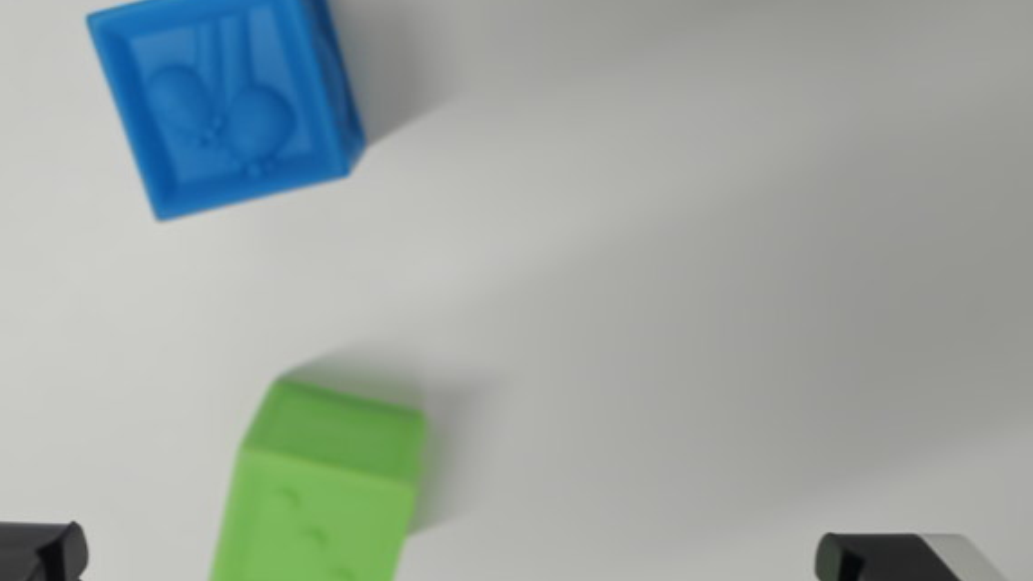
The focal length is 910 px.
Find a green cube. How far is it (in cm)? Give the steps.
Position in the image: (321, 498)
Edge pixels: (232, 488), (406, 526)
Apparent span = √((406 - 232)² + (526 - 488)²) = 178 px
True span ≈ 5.2 cm
Distance from the camera = focal length × true span / apparent span = 910 × 5.2 / 178 = 26.6 cm
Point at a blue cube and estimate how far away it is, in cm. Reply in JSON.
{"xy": [226, 73], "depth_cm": 23.4}
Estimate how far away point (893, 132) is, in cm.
28.9
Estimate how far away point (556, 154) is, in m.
0.290
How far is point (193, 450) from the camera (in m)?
0.320
